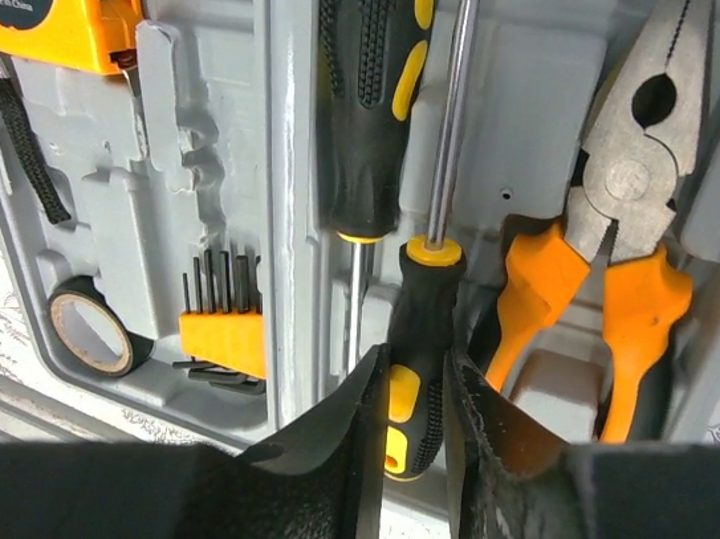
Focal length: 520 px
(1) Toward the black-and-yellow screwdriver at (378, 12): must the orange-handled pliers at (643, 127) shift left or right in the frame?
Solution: left
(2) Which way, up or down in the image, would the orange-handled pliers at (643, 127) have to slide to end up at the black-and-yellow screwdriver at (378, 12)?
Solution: up
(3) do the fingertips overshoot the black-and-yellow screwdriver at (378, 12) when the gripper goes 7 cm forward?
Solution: yes
